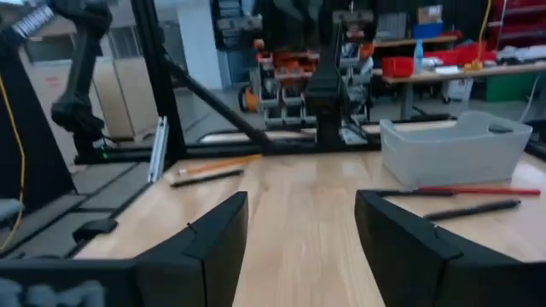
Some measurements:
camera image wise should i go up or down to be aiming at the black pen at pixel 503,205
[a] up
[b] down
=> b
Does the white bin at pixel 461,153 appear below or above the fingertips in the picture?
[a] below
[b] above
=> b
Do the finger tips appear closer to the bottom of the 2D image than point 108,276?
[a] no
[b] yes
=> a
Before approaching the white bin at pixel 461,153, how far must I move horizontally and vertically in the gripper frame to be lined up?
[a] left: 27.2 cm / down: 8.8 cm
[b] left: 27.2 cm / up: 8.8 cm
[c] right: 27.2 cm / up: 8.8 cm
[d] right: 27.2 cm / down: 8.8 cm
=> d
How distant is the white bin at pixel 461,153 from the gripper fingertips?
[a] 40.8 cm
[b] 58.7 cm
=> a
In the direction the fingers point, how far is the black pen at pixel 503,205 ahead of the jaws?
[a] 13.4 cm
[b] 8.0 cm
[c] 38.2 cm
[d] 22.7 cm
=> d
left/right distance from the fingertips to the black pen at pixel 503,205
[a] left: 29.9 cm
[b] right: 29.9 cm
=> b
